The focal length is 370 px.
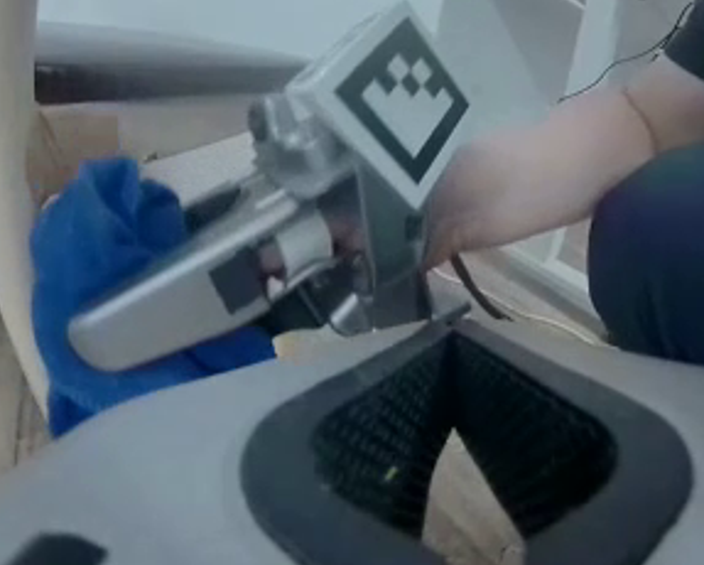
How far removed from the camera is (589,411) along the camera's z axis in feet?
0.216

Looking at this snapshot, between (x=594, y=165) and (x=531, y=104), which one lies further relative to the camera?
(x=531, y=104)

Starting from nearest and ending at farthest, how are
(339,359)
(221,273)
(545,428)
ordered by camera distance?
(545,428), (339,359), (221,273)

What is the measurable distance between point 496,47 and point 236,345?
0.909m

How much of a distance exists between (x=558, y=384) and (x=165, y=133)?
0.696 ft

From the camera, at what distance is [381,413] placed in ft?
0.300

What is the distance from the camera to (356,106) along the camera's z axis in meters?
0.127

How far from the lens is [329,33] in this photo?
0.575 meters

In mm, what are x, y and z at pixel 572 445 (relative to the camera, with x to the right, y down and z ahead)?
(43, 38, 72)

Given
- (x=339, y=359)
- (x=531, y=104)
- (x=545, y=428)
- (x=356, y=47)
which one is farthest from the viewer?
(x=531, y=104)

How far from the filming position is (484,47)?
0.722 meters

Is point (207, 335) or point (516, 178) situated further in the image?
point (516, 178)

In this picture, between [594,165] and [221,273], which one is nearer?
[221,273]

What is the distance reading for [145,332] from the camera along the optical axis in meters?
0.140

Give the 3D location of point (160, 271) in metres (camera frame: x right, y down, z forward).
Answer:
(-0.070, -0.001, 0.138)

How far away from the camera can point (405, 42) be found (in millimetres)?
130

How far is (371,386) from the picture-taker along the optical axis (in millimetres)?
87

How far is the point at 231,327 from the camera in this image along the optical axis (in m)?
0.150

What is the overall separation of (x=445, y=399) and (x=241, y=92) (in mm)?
226

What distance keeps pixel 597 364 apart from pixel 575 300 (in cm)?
73.9

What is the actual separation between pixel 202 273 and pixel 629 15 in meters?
0.784

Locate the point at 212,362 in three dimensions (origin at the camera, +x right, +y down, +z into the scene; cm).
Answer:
(-6.1, 3.7, 17.2)

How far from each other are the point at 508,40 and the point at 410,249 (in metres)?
0.897
